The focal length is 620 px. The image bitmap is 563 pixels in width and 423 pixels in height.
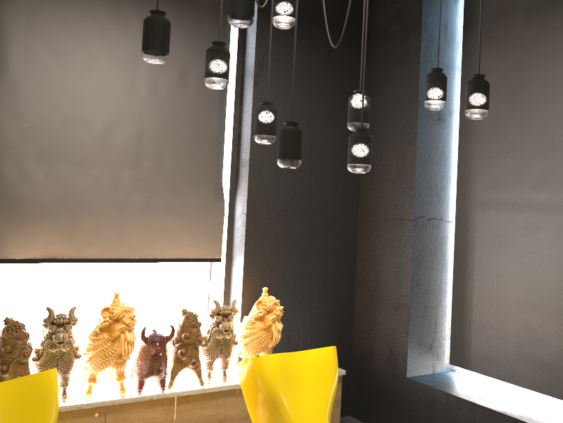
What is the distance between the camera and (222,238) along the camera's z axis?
4.95 meters

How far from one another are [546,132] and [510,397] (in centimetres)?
189

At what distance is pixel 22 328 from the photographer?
11.9ft

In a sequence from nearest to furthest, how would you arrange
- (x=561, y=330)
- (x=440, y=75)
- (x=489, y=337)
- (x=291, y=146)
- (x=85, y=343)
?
(x=291, y=146) → (x=440, y=75) → (x=85, y=343) → (x=561, y=330) → (x=489, y=337)

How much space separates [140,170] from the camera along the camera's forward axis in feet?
15.1

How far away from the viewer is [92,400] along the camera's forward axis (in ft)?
12.6

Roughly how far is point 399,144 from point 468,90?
5.84 feet

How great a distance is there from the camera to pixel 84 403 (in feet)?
12.5

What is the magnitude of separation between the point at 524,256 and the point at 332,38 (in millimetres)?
2348

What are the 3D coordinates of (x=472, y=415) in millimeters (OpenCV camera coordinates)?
(1303, 1388, 4253)

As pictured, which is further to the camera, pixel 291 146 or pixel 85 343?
pixel 85 343

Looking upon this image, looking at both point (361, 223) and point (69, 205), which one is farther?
point (361, 223)

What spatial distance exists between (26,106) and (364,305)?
305 cm

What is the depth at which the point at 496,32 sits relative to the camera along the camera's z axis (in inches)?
185

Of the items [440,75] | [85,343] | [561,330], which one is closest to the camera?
[440,75]

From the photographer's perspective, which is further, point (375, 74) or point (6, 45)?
point (375, 74)

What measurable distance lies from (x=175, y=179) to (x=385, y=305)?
6.44ft

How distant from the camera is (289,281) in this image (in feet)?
16.5

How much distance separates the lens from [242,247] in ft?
15.9

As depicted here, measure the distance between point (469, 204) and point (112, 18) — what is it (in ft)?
10.0

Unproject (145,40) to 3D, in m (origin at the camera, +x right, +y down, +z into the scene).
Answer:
(-0.61, -0.76, 2.75)

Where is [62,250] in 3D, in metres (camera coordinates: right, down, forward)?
(-1.51, 0.26, 4.33)

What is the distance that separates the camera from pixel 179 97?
472 centimetres
